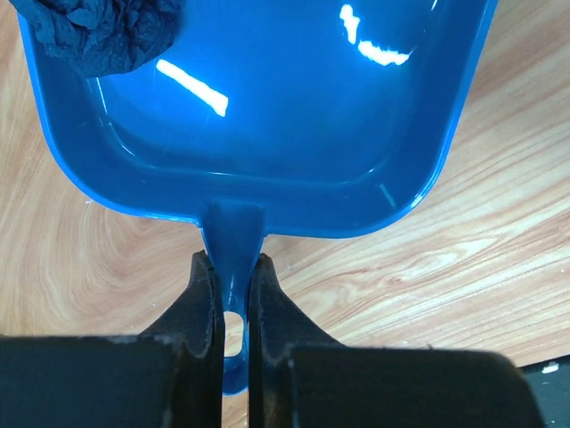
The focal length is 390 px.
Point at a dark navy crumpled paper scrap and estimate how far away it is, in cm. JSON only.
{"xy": [98, 31], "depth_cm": 10.3}
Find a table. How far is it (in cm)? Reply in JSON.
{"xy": [481, 258], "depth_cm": 15.0}
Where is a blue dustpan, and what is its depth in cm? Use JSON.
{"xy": [285, 125], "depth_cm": 12.5}
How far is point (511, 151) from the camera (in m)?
0.124
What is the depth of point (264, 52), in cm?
11.6
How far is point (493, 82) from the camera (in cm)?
11.5
